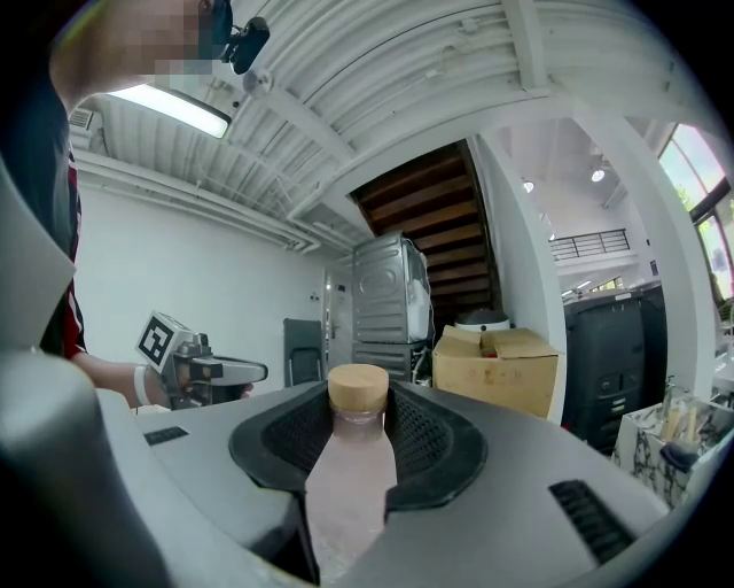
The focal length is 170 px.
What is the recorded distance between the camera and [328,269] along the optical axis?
3215 millimetres

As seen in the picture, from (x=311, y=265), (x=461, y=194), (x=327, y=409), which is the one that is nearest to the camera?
(x=327, y=409)

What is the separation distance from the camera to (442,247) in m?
2.074

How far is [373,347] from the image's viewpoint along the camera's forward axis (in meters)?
1.267

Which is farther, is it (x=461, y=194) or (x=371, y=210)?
(x=371, y=210)

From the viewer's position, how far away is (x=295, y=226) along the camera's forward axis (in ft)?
7.591

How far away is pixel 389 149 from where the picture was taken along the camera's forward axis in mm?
1209

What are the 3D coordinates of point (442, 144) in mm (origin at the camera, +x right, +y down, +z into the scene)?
(627, -1245, 1111)

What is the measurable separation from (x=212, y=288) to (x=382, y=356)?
209.1 cm

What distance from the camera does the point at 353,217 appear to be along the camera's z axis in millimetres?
2061

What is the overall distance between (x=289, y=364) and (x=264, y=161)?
2.396 metres

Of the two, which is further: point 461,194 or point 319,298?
point 319,298

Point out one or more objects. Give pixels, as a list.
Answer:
- pale pink bottle [350, 472]

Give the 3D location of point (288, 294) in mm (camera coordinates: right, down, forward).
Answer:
(-1193, 14, 2507)

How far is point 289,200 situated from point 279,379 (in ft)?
7.776

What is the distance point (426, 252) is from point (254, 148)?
7.551 ft

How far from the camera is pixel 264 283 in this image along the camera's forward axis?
2.234 m

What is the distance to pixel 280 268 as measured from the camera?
245.8 centimetres
